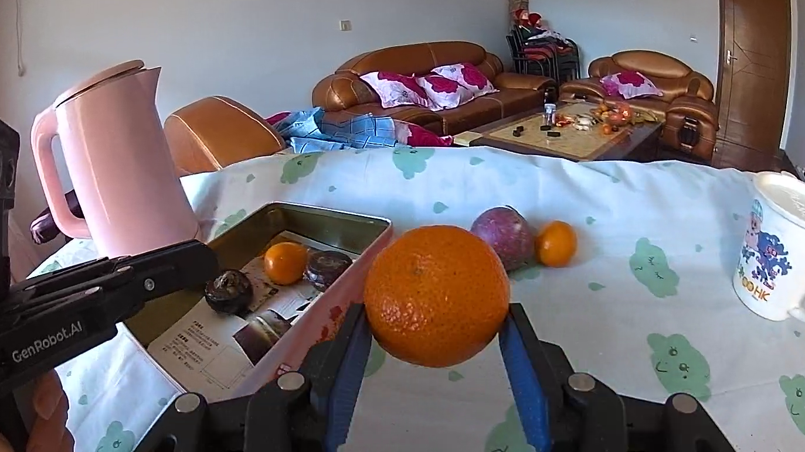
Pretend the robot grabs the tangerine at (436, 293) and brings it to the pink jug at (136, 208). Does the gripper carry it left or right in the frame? left
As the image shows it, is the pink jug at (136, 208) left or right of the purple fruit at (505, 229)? left
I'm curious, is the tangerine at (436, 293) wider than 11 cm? No
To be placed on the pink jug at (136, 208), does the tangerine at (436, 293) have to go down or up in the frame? up
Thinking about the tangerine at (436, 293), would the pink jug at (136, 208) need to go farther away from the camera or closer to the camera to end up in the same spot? closer
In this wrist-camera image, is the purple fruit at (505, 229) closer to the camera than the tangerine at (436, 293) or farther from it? farther
